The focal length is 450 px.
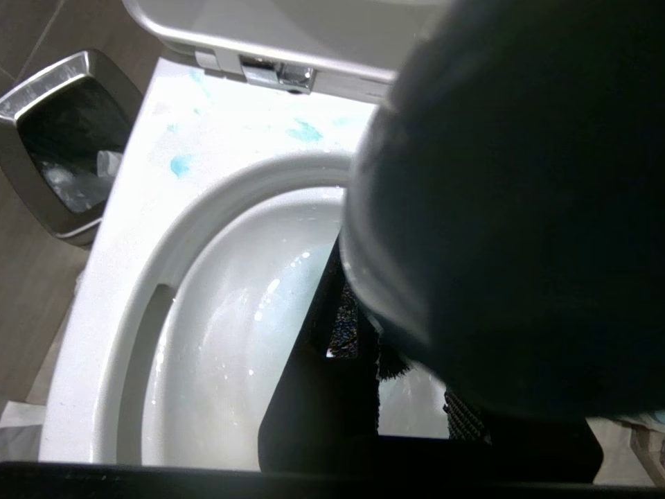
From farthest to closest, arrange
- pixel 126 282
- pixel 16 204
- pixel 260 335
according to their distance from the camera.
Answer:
pixel 16 204 → pixel 260 335 → pixel 126 282

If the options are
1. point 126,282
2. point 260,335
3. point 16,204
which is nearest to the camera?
point 126,282

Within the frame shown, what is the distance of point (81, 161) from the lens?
652 millimetres

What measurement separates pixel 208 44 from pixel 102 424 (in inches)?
11.92

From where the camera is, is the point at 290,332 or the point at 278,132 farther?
the point at 290,332

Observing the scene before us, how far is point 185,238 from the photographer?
1.294 feet

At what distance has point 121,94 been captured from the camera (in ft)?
1.855

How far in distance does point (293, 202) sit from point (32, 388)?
25.36 inches

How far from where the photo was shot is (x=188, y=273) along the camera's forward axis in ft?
1.395

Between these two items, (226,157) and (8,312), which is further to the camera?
(8,312)

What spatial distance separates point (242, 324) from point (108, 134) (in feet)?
1.294

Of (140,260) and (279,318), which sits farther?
(279,318)

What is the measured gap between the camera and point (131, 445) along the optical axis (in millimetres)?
372

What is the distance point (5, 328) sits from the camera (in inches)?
27.92

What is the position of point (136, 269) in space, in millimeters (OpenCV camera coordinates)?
(-155, 16, 366)

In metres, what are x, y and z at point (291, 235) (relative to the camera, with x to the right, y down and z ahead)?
(-0.042, -0.015, 0.473)

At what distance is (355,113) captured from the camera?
0.377m

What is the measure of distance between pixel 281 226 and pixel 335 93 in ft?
0.483

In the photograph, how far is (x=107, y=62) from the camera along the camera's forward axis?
571mm

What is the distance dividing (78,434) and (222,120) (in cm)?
26.8

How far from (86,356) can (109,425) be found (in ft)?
0.180

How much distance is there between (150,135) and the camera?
15.58 inches

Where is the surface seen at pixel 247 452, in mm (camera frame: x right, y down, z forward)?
(-84, 202, 449)
